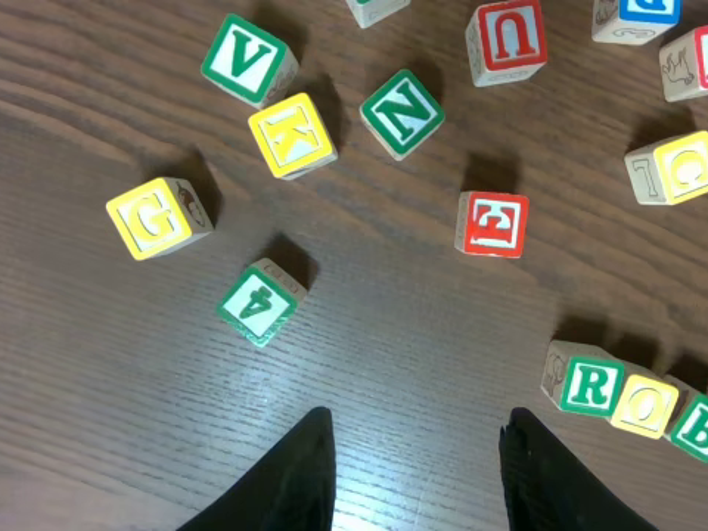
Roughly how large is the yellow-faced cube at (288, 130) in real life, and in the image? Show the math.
Real size ~ 3.3 cm
Edges: (276, 103), (307, 170)
Apparent size = sqrt((307 - 276)**2 + (170 - 103)**2) = 74 px
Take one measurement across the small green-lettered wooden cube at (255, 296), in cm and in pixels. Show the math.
Real size ~ 2.9 cm
Edges: (238, 282), (286, 320)
Apparent size = sqrt((286 - 238)**2 + (320 - 282)**2) = 61 px
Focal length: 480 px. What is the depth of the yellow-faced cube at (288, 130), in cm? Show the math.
Distance from the camera = focal length * real size / apparent size = 480 * 3.3 / 74 = 21.4 cm
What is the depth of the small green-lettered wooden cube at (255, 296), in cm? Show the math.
Distance from the camera = focal length * real size / apparent size = 480 * 2.9 / 61 = 22.8 cm
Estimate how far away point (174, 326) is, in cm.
25.7
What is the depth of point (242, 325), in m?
0.229
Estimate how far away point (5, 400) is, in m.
0.255
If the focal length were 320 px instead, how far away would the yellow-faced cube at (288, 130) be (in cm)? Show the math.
Distance from the camera = focal length * real size / apparent size = 320 * 3.3 / 74 = 14.3 cm
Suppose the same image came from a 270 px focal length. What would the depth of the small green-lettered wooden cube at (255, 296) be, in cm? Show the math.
Distance from the camera = focal length * real size / apparent size = 270 * 2.9 / 61 = 12.8 cm
